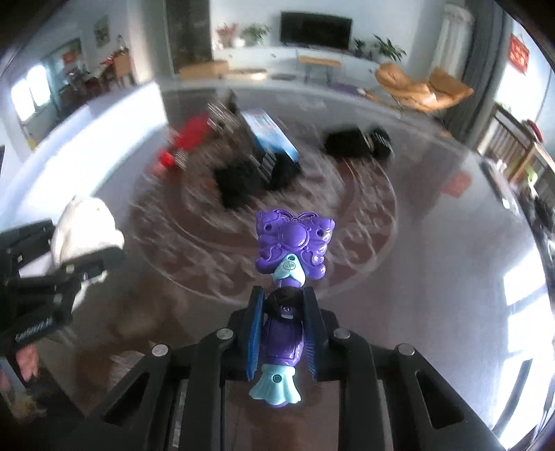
In terms of depth, which comes first from the camera: pixel (341, 148) or pixel (294, 337)?
Answer: Pixel (294, 337)
Which of pixel (216, 388) and pixel (225, 146) is the camera farther from?
Answer: Pixel (225, 146)
Tell me how far it is between pixel (295, 131) and pixel (294, 337).
Answer: Roughly 13.5 in
